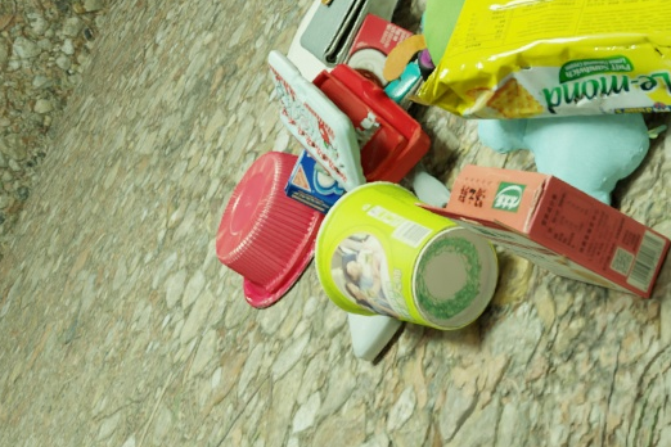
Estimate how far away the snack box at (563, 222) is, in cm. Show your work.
Edges: (455, 177), (658, 278)
Actual size across the line of sight ≈ 14.8 cm
Apparent size = √((658 − 455)² + (278 − 177)²) = 227 px
Focal length ≈ 1180 px
Depth = focal length × actual size ÷ apparent size = 1180 × 14.8 ÷ 227 = 76.9 cm
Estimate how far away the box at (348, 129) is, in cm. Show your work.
Edges: (270, 53), (404, 177)
Actual size across the line of sight ≈ 17.0 cm
Apparent size = √((404 − 270)² + (177 − 53)²) = 183 px
Depth = focal length × actual size ÷ apparent size = 1180 × 17.0 ÷ 183 = 109.6 cm
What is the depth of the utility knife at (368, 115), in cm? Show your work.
Edges: (339, 64), (401, 181)
Actual size across the line of sight ≈ 13.0 cm
Apparent size = √((401 − 339)² + (181 − 64)²) = 132 px
Depth = focal length × actual size ÷ apparent size = 1180 × 13.0 ÷ 132 = 116.2 cm
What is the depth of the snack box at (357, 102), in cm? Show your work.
Edges: (366, 13), (366, 182)
Actual size across the line of sight ≈ 17.7 cm
Apparent size = 182 − 13 = 169 px
Depth = focal length × actual size ÷ apparent size = 1180 × 17.7 ÷ 169 = 123.6 cm
